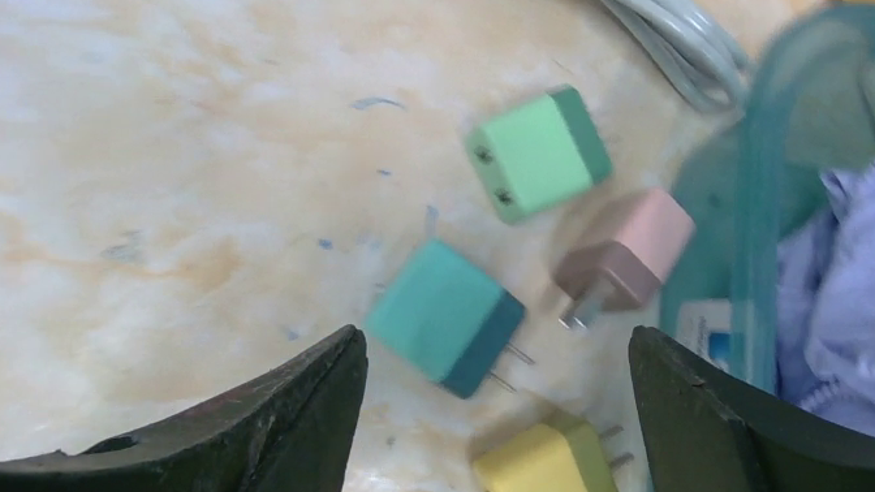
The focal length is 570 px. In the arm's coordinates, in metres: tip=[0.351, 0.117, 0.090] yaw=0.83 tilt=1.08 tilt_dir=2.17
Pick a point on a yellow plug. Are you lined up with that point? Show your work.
Yellow plug: at (546, 474)
Spot straight below the gripper: (445, 338)
Offset right in the image ≈ 0.039 m
Offset up in the image ≈ -0.048 m
Image right, in the arm's axes = (cos(yaw), sin(yaw)) = (cos(0.83), sin(0.83)) = (0.675, 0.738)
Image up, in the arm's axes = (-sin(yaw), cos(yaw)) = (-0.738, 0.675)
Move = offset right × image right + offset up × image up = 0.039 × (0.675, 0.738) + (-0.048) × (-0.738, 0.675) = (0.062, -0.004) m
Target = tip + move = (0.351, 0.117) + (0.062, -0.004) = (0.413, 0.113) m
Distance to move = √(0.062² + (-0.004)²) = 0.062 m
Lined up (within 0.02 m)? 0.062 ≥ 0.02, so no
